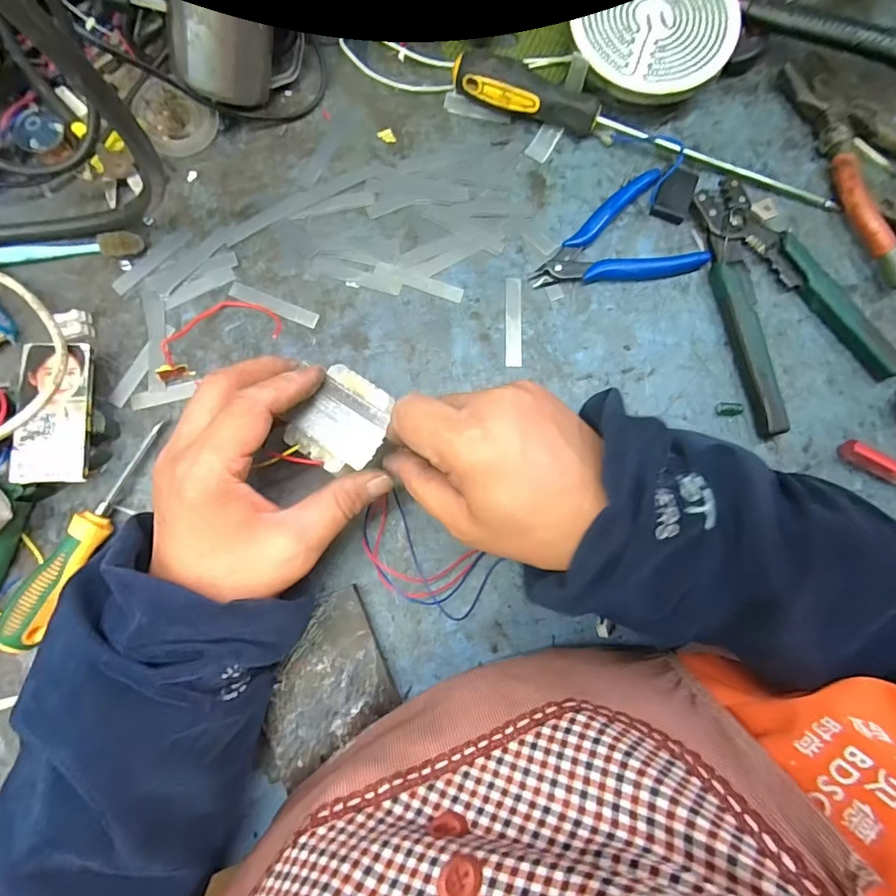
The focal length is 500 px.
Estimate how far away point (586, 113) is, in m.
0.35
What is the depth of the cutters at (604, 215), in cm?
35.8
